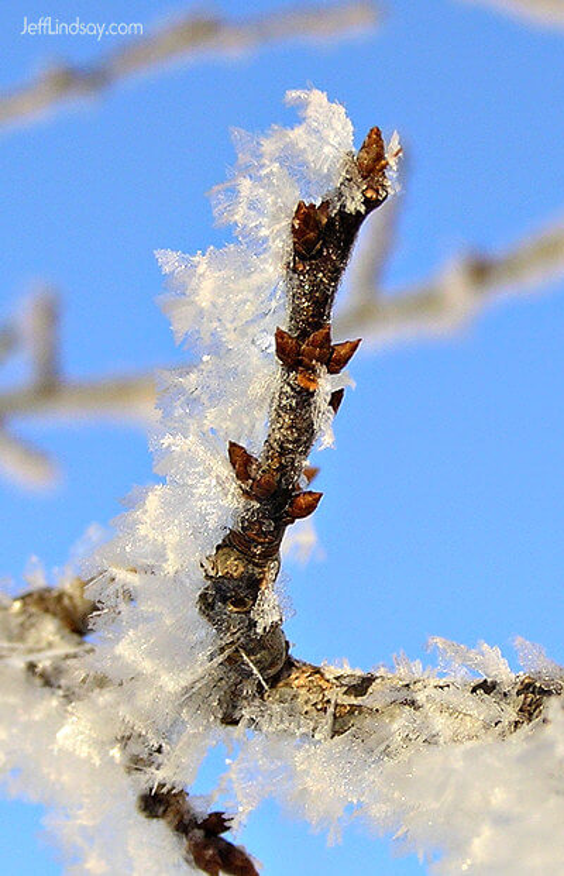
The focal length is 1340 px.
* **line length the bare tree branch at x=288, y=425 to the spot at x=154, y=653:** 1 in
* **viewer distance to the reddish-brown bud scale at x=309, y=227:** 4 in
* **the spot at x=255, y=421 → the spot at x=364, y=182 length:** 1 in
